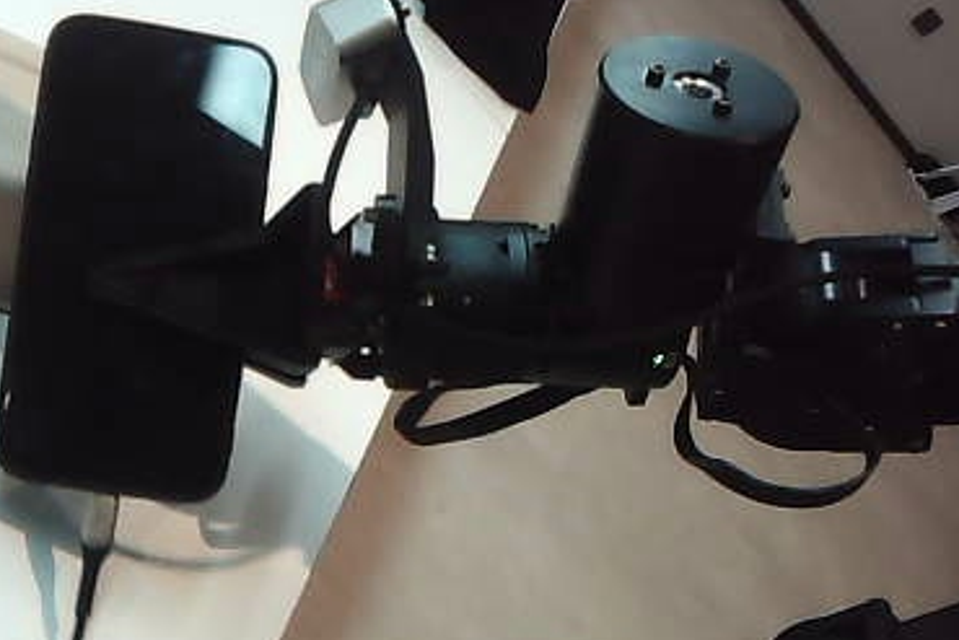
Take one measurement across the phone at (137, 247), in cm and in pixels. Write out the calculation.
Physical size ≈ 16.7 cm
Edges: (106, 492), (166, 29)
Apparent size = √((166 - 106)² + (492 - 29)²) = 467 px
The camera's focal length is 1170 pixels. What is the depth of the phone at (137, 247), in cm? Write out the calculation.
Distance = focal length · physical size / apparent size = 1170 · 16.7 / 467 = 41.8 cm
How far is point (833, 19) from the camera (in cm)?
343.0
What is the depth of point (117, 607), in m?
0.448
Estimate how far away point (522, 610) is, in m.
1.904
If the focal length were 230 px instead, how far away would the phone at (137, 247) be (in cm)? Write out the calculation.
Distance = focal length · physical size / apparent size = 230 · 16.7 / 467 = 8.2 cm
